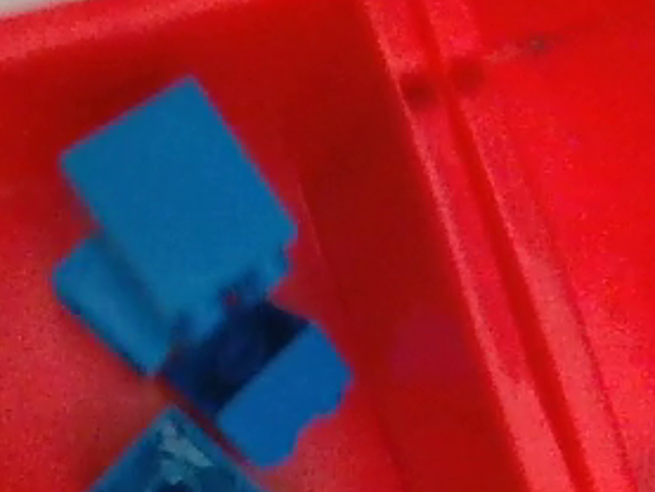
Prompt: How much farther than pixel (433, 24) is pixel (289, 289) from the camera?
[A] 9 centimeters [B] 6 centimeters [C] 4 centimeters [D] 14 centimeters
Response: [B] 6 centimeters

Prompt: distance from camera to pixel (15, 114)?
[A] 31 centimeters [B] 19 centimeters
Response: [B] 19 centimeters

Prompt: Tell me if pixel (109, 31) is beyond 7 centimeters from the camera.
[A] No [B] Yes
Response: [B] Yes

